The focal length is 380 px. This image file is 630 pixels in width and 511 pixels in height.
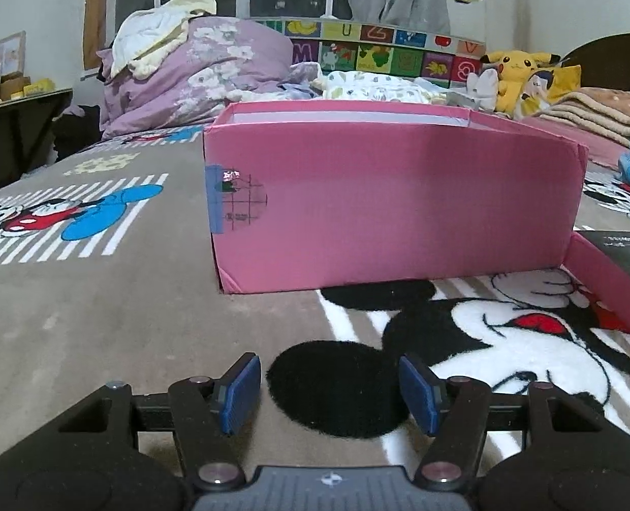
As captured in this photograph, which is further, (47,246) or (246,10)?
(246,10)

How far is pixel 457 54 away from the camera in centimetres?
168.0

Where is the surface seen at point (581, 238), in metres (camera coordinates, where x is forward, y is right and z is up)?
(0.264, 0.224, 0.017)

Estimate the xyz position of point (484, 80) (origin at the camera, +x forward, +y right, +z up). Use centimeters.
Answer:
(165.4, 85.4, 90.1)

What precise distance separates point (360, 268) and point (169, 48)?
1185 millimetres

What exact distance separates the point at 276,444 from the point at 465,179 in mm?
194

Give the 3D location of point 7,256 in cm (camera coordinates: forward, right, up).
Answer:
(29.2, -31.2, 0.3)

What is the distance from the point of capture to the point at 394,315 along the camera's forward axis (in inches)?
8.85

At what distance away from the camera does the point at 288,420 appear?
0.501 feet

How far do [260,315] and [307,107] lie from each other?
0.259 meters

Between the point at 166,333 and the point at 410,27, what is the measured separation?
1.884 meters

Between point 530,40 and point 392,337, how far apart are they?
2.261 meters

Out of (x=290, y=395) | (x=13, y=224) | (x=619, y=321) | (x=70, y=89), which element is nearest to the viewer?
(x=290, y=395)

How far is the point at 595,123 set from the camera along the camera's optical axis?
86.1 cm

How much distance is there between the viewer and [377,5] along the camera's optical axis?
149.6 centimetres

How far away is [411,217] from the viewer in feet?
0.787

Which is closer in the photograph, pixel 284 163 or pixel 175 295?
pixel 284 163

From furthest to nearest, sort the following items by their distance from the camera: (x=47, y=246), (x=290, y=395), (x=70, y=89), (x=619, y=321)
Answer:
(x=70, y=89)
(x=47, y=246)
(x=619, y=321)
(x=290, y=395)

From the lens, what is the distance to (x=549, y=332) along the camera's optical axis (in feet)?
0.669

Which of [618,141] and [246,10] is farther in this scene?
[246,10]

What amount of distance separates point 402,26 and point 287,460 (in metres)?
1.906

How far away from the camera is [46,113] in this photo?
143.9 cm

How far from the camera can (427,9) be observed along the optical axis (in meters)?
1.549
